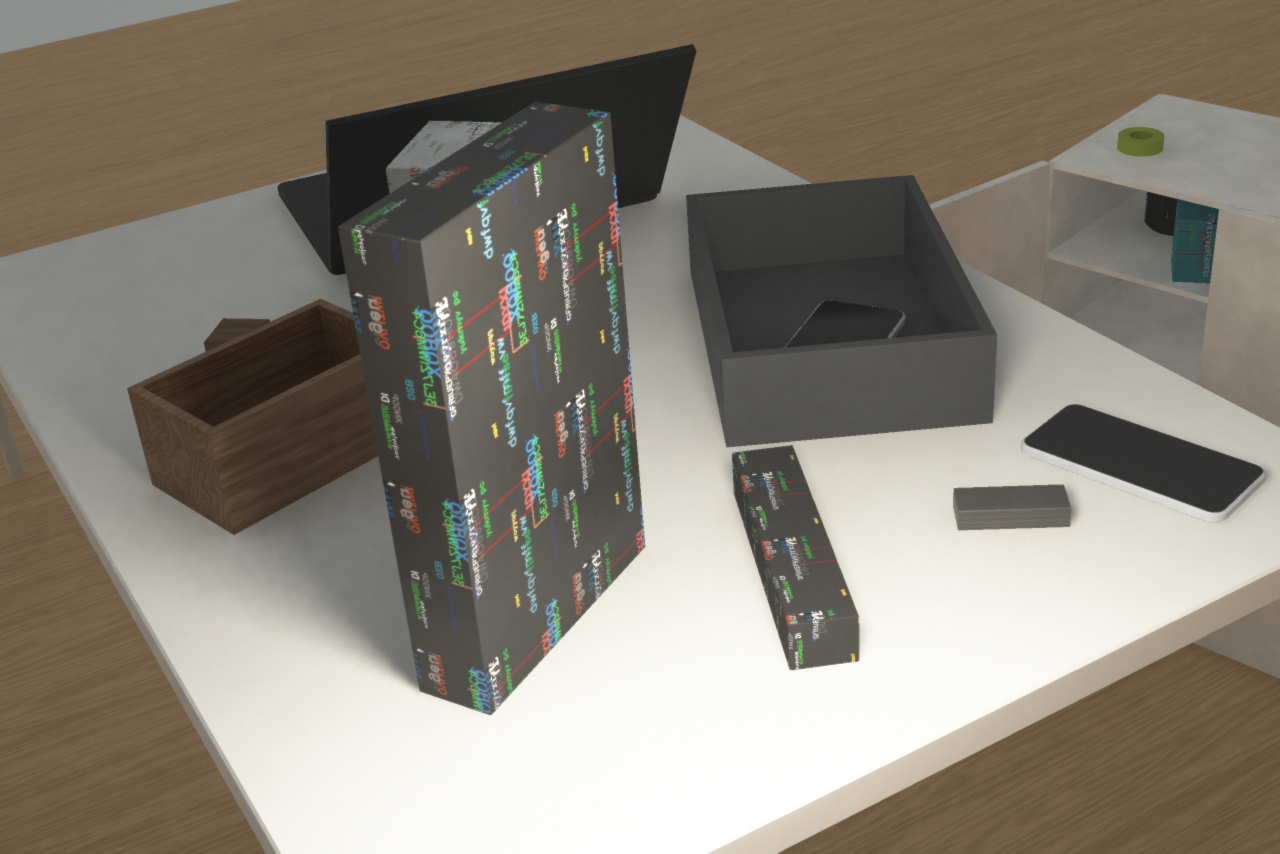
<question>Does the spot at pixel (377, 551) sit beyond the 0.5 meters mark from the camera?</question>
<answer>Yes.</answer>
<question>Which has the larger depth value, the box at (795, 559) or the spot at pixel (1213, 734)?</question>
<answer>The spot at pixel (1213, 734).</answer>
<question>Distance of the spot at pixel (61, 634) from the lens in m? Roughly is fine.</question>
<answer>Approx. 2.7 meters.</answer>
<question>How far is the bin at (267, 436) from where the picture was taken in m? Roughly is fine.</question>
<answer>Approx. 1.2 meters.</answer>
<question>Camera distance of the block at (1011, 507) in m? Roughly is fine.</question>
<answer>Approx. 1.1 meters.</answer>
